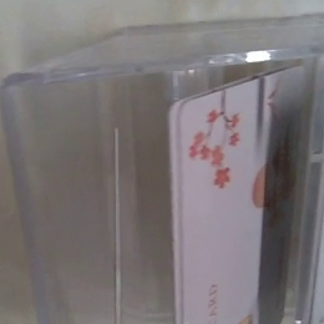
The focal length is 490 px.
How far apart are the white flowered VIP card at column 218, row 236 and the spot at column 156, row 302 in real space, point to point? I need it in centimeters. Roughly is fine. 7 cm
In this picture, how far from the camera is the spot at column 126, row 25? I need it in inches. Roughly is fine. 6 in
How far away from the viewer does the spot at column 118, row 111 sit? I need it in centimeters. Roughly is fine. 16 cm
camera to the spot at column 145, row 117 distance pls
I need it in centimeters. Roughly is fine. 16 cm
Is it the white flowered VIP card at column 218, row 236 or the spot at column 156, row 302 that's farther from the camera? the spot at column 156, row 302
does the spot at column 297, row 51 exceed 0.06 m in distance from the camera yes
